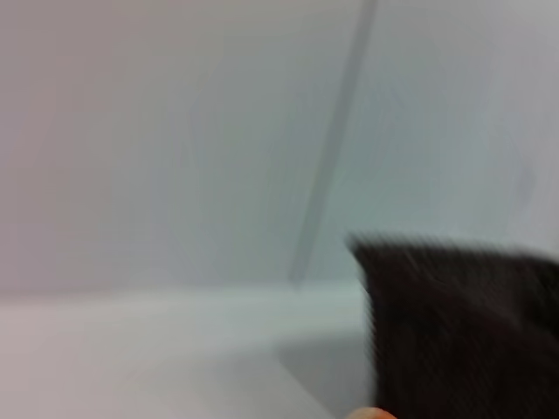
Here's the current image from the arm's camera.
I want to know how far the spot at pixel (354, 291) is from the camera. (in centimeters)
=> 65.9 cm
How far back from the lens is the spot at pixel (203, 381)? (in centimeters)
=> 42.5 cm
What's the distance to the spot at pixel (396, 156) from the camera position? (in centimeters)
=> 61.2 cm
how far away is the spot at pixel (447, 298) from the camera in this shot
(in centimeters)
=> 36.4 cm
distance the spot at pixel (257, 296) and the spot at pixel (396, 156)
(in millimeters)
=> 225 mm
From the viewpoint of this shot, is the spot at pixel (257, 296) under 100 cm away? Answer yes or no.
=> Yes
